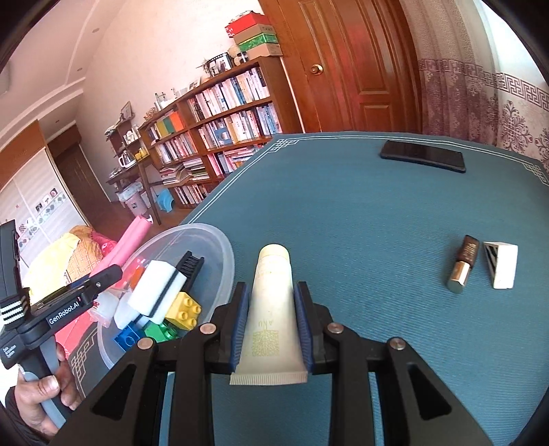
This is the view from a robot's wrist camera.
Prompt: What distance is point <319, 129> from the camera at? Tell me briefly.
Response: 1227 millimeters from the camera.

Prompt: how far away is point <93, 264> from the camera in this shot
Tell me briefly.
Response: Close to 932 millimeters.

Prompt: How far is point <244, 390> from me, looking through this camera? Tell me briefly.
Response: It's roughly 135 millimeters from the lens.

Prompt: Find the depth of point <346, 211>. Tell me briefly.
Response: Somewhere near 252 millimeters.

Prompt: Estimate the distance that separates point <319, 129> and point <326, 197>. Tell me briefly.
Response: 1155 millimeters or so.

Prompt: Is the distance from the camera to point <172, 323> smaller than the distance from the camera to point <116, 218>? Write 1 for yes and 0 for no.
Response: 1

